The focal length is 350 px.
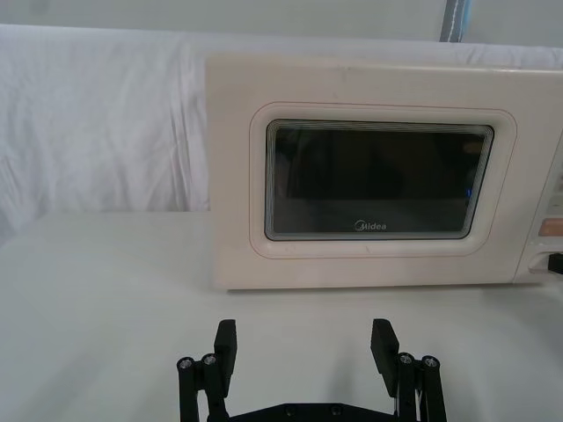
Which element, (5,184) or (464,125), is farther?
(5,184)

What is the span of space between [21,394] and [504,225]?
18.95 inches

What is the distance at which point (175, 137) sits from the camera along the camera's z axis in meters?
0.640

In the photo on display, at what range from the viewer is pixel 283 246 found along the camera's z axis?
364 mm

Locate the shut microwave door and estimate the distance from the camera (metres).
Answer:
[378,180], 0.353 metres

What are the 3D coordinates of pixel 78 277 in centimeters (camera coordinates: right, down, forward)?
(-24.8, 7.9, 41.8)

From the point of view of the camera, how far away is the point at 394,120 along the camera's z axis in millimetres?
326

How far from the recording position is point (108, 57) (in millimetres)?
582

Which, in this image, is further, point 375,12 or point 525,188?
point 375,12

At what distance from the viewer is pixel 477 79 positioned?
0.318 m

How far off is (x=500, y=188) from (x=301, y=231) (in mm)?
216

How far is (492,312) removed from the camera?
1.241ft

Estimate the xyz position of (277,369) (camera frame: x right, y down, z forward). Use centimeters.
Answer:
(-0.5, 13.7, 30.2)

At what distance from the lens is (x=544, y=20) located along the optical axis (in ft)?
2.841

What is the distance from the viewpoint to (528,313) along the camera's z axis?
380mm

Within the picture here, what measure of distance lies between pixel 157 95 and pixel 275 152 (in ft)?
1.266

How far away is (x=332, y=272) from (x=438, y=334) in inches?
4.77

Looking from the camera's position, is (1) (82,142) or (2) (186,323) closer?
(2) (186,323)
